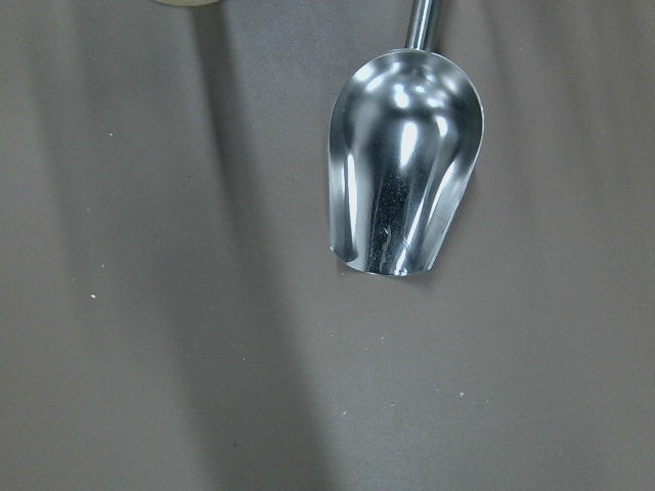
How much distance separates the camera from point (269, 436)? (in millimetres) Maybe 344 mm.
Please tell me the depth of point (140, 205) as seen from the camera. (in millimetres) It's roughly 345 mm from the lens.
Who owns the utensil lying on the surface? The photo can't tell us that.
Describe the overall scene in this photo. A shiny metal scoop lies on a plain grey-brown surface, with its handle running out of the top of the frame. Part of a pale yellowish object with a curved edge shows at the top left. Soft shadows stretch across the surface, which has a few tiny light specks.
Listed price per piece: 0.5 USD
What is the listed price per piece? The listed price is 0.5 USD per piece.
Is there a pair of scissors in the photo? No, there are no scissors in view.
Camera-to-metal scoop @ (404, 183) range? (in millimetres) Close to 314 mm.
